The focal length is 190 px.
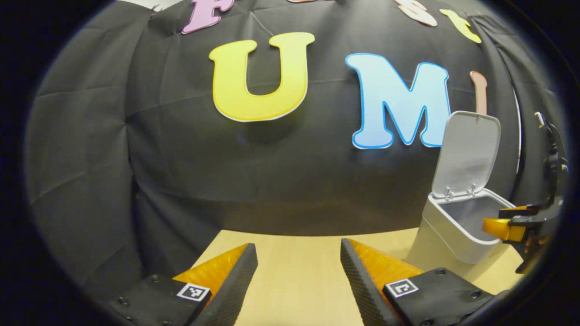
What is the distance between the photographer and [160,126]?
0.536 metres

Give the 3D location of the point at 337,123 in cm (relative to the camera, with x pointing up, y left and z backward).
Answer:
(12.9, -13.6, -50.0)

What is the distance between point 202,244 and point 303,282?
0.514 meters

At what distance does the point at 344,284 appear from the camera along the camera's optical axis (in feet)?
1.146

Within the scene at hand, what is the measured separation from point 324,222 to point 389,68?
0.607m

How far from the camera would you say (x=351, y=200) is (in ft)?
1.847

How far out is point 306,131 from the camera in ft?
1.685

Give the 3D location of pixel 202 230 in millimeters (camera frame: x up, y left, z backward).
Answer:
(-315, 366, -650)

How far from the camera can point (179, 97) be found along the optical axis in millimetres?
511

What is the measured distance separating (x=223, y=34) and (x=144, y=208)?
0.864m

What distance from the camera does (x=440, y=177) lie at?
281 mm

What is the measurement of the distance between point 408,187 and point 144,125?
1007 millimetres

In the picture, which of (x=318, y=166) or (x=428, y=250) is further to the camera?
(x=318, y=166)

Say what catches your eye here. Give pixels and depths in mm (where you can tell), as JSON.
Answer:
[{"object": "light wooden counter", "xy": [296, 296], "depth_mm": 330}, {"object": "black cloth wall", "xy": [101, 141]}]

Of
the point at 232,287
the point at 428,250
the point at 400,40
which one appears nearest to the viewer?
the point at 232,287

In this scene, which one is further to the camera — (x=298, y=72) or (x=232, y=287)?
(x=298, y=72)

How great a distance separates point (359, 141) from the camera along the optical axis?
499mm

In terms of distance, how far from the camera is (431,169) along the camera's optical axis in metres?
0.499
